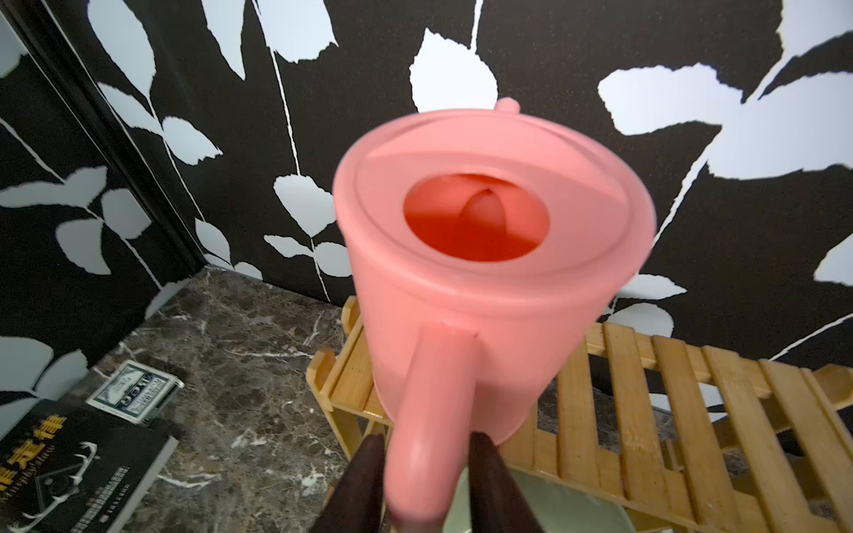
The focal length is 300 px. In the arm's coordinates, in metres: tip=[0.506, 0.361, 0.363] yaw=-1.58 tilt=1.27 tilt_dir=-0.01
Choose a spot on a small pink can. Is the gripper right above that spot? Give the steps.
Small pink can: at (480, 276)
Where the gripper would land: (424, 444)
Error right in the picture: about 0.011 m
Error up in the picture: about 0.014 m
Picture right, in the arm's axes = (cos(yaw), sin(yaw)) = (cos(-1.58), sin(-1.58)) = (-0.009, -1.000)
Picture up, in the arm's axes = (-sin(yaw), cos(yaw)) = (1.000, -0.009)
Move = error right * picture right + error up * picture up = 0.011 * (-0.009, -1.000) + 0.014 * (1.000, -0.009) = (0.014, -0.011) m
Target = tip + move = (0.506, 0.361) + (0.014, -0.011) = (0.520, 0.350) m
Distance to move = sqrt(0.014^2 + (-0.011)^2) = 0.018 m
Lined up (within 0.02 m)? 0.018 < 0.02, so yes
